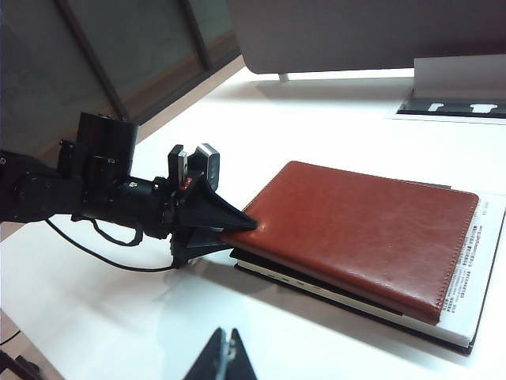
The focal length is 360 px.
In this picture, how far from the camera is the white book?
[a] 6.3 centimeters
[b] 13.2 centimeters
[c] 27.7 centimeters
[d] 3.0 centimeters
[c] 27.7 centimeters
